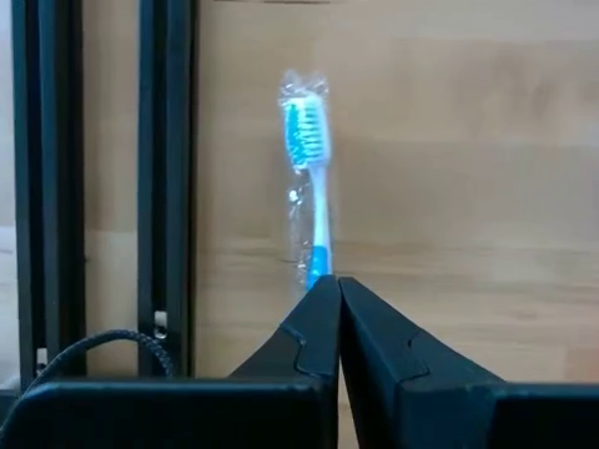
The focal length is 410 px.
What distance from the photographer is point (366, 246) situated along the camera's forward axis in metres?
0.183

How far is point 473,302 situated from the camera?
0.597 feet

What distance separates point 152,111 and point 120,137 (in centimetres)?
2.4

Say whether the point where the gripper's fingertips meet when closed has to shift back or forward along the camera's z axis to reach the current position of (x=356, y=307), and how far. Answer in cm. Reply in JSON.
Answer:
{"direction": "back", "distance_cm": 2.6}

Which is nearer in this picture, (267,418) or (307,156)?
(267,418)

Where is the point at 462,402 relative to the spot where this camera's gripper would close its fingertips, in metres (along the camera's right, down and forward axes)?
(0.007, -0.002, -0.070)

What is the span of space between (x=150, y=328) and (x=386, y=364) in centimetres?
14.2

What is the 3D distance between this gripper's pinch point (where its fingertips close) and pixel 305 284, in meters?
0.077

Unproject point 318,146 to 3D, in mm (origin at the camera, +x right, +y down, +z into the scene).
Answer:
(8, -33, 174)

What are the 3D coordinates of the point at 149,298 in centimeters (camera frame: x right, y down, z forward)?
(-6.6, 3.3, 17.7)

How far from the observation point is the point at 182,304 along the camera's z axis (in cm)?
18.0

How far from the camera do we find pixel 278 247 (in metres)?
0.185

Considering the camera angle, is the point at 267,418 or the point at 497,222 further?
the point at 497,222

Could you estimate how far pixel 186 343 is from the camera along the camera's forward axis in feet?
0.601

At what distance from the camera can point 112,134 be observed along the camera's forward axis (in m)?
0.182

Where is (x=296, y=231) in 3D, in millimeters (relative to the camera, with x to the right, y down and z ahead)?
(-1, 3, 183)

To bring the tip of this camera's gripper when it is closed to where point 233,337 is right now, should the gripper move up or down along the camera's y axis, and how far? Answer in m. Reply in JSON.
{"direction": "down", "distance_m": 0.033}

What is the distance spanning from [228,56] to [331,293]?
0.132 meters

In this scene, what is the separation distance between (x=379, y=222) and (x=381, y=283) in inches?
1.10

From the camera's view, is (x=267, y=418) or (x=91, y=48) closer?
(x=267, y=418)

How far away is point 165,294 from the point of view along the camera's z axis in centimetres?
18.0

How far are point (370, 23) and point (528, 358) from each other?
16.5 centimetres

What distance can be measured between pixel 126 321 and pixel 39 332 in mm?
37

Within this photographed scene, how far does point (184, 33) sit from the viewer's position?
6.68 inches

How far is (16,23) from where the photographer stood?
0.550ft
